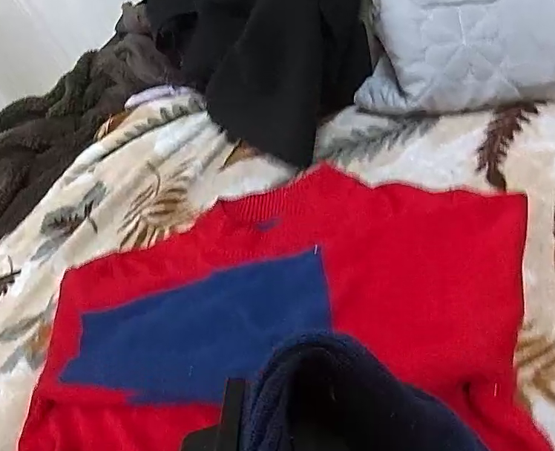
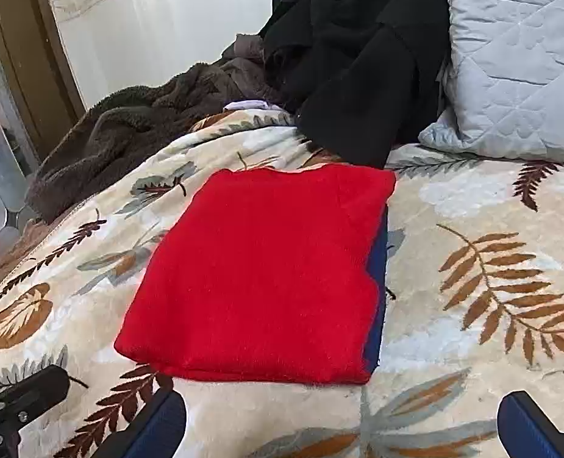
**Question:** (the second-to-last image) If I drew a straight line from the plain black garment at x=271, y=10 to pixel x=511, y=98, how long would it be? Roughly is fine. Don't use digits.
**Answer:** two hundred forty-nine millimetres

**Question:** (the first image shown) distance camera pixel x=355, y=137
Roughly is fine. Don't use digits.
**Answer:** four hundred seventy-two millimetres

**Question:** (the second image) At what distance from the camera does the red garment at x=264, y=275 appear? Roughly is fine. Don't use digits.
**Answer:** two hundred sixty-seven millimetres

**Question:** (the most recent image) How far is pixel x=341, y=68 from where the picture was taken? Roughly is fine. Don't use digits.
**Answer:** five hundred two millimetres

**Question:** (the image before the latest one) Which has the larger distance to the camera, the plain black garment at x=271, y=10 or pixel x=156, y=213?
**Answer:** pixel x=156, y=213

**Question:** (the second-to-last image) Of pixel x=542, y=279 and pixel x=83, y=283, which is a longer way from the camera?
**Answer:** pixel x=83, y=283

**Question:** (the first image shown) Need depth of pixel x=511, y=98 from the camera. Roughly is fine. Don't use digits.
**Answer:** three hundred eighty-nine millimetres

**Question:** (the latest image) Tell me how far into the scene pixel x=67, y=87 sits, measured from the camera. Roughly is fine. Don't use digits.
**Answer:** one thousand thirty-five millimetres

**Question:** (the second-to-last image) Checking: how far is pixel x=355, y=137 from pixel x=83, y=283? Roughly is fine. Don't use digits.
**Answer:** three hundred twelve millimetres

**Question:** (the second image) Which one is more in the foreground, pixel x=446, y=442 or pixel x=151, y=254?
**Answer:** pixel x=446, y=442

